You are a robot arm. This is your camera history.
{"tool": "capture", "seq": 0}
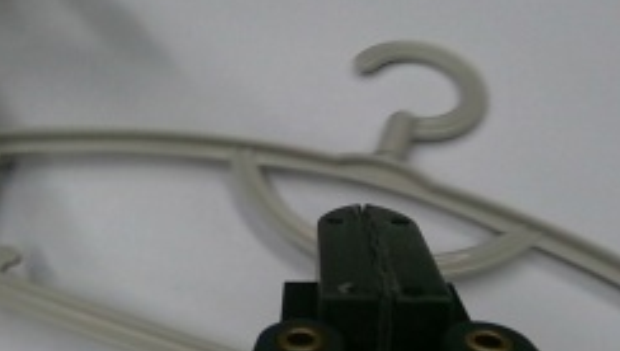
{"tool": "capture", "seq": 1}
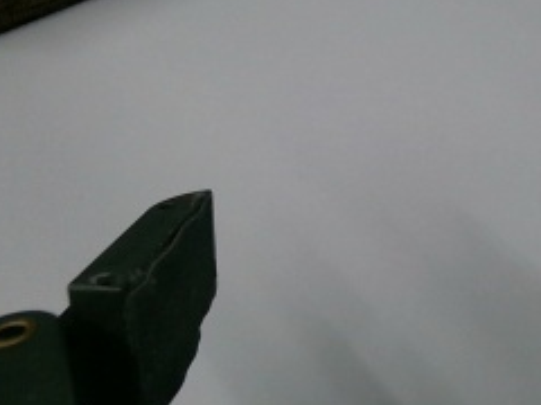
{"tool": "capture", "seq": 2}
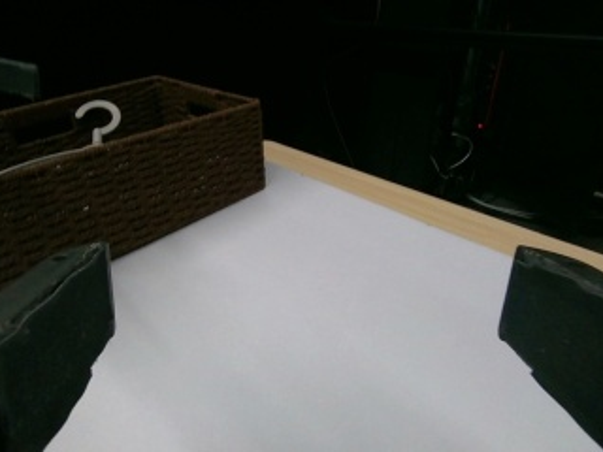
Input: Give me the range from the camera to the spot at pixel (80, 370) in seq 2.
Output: 7.5 centimeters
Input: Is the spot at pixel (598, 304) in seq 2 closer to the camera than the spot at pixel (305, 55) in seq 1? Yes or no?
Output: Yes
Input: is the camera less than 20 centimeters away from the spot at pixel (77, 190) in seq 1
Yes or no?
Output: No
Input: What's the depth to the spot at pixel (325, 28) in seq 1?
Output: 29.6 centimeters
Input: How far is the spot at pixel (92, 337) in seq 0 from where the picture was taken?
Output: 19.0 centimeters
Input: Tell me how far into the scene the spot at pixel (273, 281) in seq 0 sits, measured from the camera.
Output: 20.3 centimeters
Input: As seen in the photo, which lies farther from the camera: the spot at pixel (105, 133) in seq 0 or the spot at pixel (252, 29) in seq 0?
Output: The spot at pixel (252, 29) in seq 0
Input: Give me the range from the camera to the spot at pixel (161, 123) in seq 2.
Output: 69.5 centimeters
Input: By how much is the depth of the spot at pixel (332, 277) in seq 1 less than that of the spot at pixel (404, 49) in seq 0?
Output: 9.4 centimeters
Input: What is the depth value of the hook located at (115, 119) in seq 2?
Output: 59.3 centimeters
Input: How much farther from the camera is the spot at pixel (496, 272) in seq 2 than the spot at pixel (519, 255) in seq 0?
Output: 19.6 centimeters
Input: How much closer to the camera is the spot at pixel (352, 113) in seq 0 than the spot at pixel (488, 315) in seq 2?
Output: 10.2 centimeters
